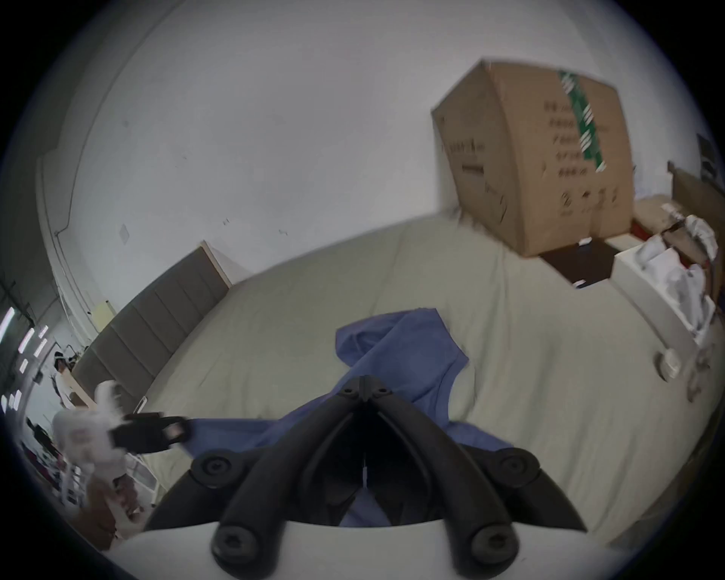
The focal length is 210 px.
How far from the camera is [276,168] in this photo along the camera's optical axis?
0.92m

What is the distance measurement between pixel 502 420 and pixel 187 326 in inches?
53.14

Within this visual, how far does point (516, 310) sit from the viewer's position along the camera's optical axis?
12.93 inches

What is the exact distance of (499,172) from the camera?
16.70 inches

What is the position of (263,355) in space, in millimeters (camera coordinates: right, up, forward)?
(-256, -169, 503)

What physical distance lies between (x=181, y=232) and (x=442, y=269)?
5.436ft

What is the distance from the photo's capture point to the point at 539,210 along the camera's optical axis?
0.37 meters

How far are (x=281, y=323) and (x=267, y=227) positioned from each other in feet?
2.40

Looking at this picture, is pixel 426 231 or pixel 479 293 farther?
pixel 426 231

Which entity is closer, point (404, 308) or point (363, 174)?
point (404, 308)

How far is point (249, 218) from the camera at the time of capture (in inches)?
42.35

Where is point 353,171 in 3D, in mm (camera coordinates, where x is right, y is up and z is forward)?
(-43, 557, 913)

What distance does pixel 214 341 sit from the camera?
0.69 m

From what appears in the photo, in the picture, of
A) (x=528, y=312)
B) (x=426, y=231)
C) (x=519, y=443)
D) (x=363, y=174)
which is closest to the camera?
(x=519, y=443)

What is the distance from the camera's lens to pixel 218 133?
0.80 m

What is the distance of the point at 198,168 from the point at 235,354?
1154 millimetres

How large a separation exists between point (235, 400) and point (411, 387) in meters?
0.40

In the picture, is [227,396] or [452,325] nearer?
[452,325]

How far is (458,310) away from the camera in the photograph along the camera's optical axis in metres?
0.39

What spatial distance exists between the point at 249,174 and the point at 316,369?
1074mm

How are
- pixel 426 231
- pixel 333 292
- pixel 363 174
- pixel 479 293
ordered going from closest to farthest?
pixel 479 293 < pixel 333 292 < pixel 426 231 < pixel 363 174

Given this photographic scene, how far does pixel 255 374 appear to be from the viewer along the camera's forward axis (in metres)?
0.45

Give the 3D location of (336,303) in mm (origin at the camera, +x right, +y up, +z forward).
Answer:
(-71, -37, 579)
